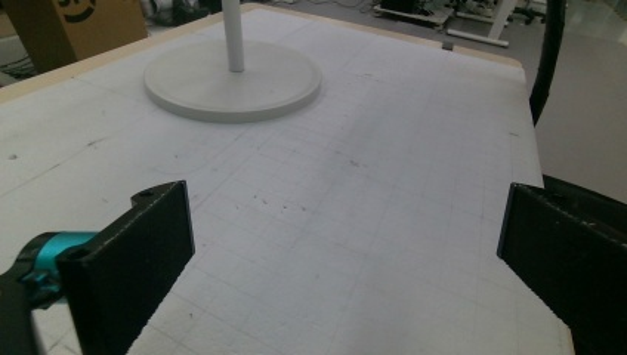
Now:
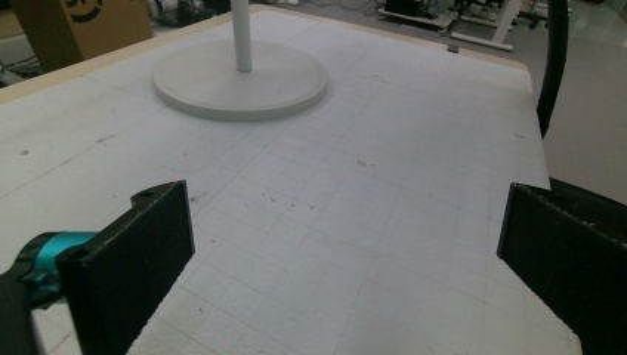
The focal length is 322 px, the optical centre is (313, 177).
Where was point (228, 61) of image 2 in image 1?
[221, 61]
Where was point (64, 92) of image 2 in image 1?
[54, 95]
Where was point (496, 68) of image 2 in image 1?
[490, 66]
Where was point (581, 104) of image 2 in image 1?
[577, 100]
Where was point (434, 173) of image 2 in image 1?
[427, 173]
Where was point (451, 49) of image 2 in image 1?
[446, 47]
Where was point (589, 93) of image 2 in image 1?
[585, 89]
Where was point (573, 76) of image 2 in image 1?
[568, 71]
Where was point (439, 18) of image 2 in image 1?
[436, 15]
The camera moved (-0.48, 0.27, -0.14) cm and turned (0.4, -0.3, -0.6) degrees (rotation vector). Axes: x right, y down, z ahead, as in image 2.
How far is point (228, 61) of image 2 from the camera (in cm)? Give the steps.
In image 1: (221, 61)
Lens distortion: small
Without the rotation = (221, 61) rotated by (-0.4, 0.3, 0.6) degrees = (224, 63)
Disparity in x = 224 - 228 = -4 px, too small to triangulate
Estimated depth ≈ 41.4 cm
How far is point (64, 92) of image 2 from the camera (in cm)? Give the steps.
In image 1: (54, 95)
Lens distortion: small
Without the rotation = (54, 95) rotated by (-0.4, 0.3, 0.6) degrees = (58, 95)
Disparity in x = 58 - 64 = -6 px, too small to triangulate
Estimated depth ≈ 34.3 cm
